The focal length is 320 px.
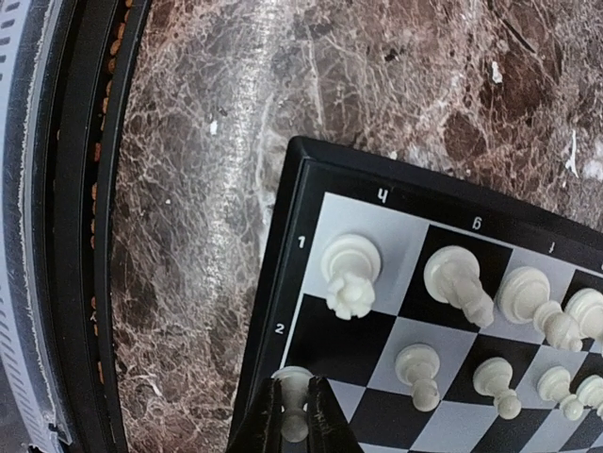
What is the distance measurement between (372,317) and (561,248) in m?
0.071

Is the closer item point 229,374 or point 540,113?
point 540,113

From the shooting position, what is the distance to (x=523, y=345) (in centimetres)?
9.3

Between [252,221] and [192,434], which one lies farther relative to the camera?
[192,434]

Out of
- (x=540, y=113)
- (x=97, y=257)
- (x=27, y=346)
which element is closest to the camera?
(x=540, y=113)

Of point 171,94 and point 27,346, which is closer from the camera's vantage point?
point 171,94

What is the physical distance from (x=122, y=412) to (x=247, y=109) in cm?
18.4

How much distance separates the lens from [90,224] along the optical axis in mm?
132

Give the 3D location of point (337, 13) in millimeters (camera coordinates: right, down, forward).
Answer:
(16, -74, 95)

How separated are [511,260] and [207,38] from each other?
131 mm

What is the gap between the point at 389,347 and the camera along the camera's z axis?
101 mm

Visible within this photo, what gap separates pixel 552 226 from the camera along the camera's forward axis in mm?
84

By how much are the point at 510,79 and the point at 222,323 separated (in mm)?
147

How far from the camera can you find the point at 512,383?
97 millimetres

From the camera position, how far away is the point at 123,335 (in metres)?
0.140

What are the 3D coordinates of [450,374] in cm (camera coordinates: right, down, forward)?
(5.8, 5.4, 10.0)

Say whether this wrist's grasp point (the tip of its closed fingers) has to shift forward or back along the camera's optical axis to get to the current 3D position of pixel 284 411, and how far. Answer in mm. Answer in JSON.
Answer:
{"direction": "back", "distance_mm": 21}

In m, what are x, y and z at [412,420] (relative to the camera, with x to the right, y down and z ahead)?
(0.047, 0.077, 0.107)

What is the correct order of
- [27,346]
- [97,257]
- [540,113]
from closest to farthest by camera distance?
[540,113] < [97,257] < [27,346]

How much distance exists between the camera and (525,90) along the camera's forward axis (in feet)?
0.294

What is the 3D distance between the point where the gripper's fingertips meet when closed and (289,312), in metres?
0.026

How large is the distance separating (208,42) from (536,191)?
0.440 feet

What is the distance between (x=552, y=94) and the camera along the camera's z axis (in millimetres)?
88

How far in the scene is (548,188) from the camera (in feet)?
0.314

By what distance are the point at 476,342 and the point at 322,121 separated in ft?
0.307

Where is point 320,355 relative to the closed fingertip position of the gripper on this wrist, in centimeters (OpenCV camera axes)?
(0.9, -0.8, 1.2)

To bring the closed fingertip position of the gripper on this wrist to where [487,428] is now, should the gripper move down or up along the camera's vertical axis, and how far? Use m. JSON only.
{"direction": "down", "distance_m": 0.035}
